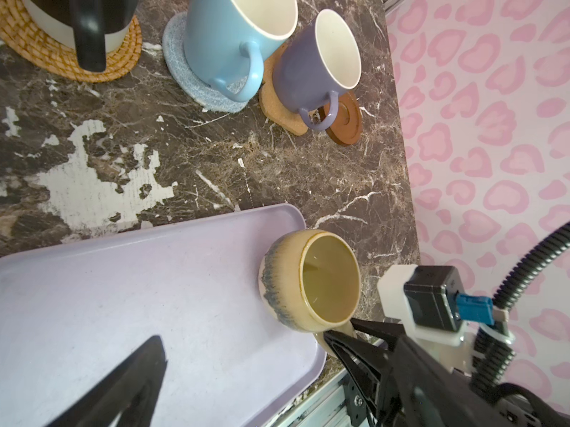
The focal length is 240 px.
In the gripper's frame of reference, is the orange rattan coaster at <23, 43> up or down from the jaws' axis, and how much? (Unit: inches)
Up by 4.5 in

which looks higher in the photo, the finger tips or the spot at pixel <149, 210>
The spot at pixel <149, 210>

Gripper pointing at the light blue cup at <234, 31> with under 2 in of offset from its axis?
No

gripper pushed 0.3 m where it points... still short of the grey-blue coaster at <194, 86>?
No

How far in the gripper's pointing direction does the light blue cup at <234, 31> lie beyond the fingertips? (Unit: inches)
6.7 in

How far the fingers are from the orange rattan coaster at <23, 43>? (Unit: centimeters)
27.2 cm

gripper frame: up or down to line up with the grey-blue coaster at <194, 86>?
Up

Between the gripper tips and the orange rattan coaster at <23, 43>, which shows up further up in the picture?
The orange rattan coaster at <23, 43>

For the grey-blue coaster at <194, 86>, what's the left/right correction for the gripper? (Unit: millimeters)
Left by 86 mm

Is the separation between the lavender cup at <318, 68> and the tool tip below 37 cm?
Yes

